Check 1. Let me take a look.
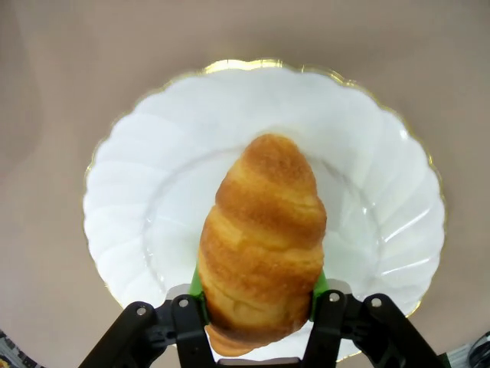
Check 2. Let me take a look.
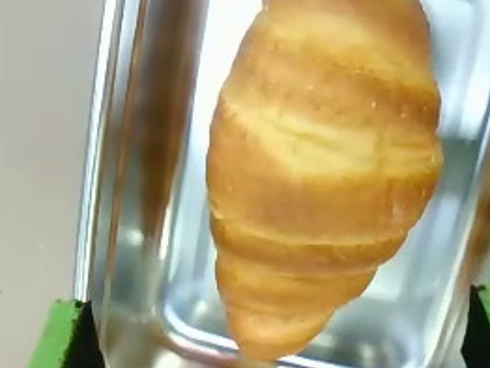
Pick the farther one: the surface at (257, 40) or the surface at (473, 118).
surface at (473, 118)
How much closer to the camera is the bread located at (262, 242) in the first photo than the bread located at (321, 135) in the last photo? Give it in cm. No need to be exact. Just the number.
6
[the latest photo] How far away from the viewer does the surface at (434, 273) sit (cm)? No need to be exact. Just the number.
23
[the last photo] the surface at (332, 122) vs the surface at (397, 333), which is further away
surface at (397, 333)
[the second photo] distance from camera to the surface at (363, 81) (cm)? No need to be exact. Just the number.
18
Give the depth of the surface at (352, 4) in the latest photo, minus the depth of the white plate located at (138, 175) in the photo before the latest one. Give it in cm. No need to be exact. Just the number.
4
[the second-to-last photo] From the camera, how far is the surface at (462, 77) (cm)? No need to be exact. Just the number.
10
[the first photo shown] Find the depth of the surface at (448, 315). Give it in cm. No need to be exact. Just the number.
17
